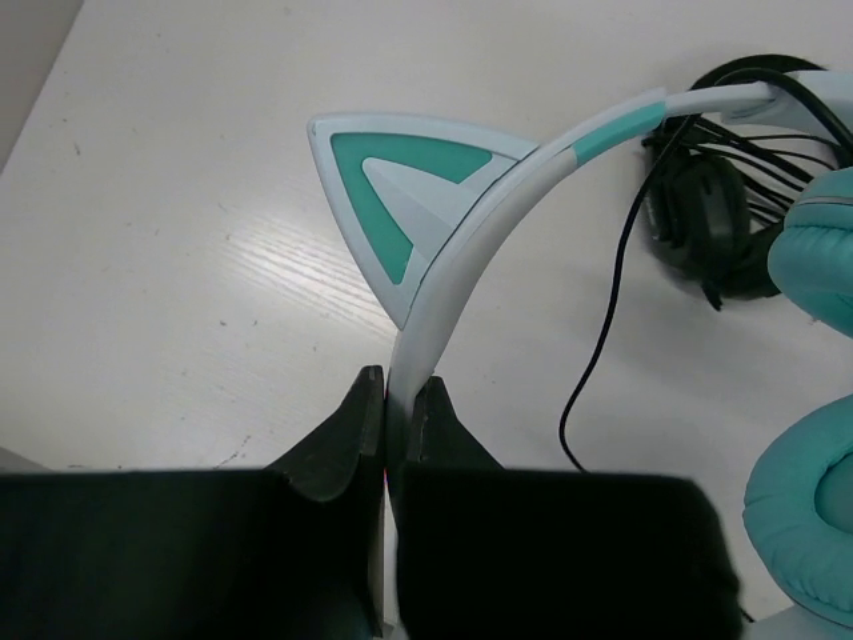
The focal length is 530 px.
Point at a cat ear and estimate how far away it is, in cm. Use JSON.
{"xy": [404, 179], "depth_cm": 12.2}
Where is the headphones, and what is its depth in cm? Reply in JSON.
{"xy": [707, 203], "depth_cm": 35.1}
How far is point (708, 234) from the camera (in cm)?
35.1
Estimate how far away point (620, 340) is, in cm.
41.5
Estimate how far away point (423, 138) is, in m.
0.12
